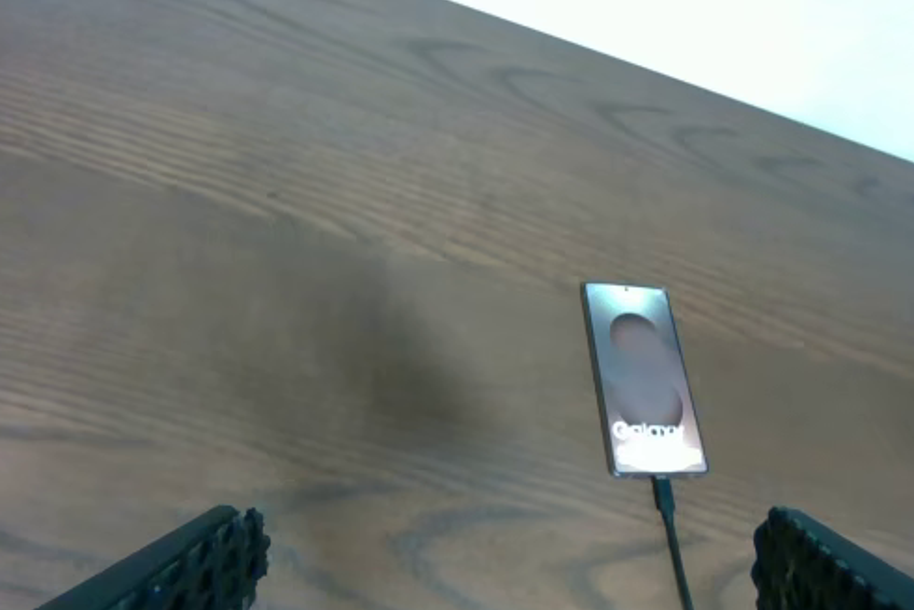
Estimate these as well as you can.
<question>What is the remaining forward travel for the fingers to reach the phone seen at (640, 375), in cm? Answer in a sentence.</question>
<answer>The approach depth from the fingertips to the phone seen at (640, 375) is about 34.0cm.</answer>
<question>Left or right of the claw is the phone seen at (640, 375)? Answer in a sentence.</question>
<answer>In this image, the phone seen at (640, 375) sits on the gripper's right.</answer>
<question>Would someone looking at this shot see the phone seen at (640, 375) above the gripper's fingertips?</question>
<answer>Yes.</answer>
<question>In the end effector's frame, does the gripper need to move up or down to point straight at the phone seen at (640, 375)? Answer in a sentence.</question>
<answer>In the gripper frame, pointing straight at the phone seen at (640, 375) requires the gripper to move down.</answer>
